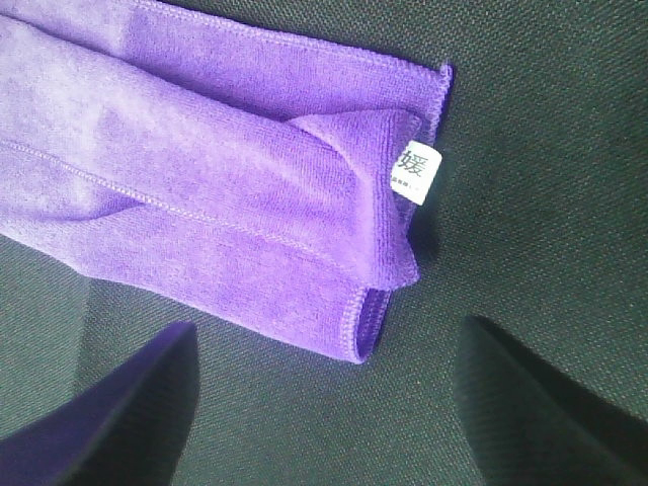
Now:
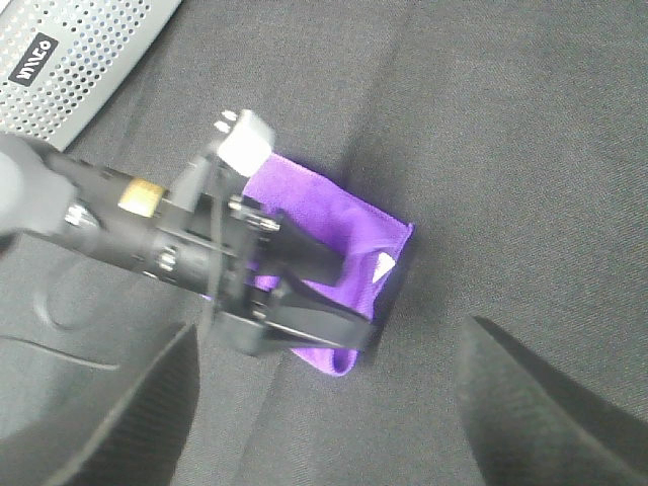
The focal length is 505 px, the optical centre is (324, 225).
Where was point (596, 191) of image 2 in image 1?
out of view
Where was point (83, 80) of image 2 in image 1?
out of view
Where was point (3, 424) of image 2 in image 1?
out of view
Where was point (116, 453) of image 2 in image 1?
on the gripper
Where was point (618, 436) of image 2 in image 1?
on the gripper
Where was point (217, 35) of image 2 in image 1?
out of view
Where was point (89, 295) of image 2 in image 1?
out of view
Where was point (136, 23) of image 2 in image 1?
out of view
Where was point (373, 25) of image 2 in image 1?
out of view
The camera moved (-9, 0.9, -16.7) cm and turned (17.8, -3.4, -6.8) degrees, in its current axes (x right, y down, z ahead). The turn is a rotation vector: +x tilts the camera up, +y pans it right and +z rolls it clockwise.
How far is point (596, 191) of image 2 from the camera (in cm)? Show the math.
Match in image 1: out of view, so can't triangulate
Estimated depth ≈ 35.4 cm
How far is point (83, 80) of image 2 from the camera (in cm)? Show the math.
Match in image 1: out of view, so can't triangulate
Estimated depth ≈ 55.7 cm
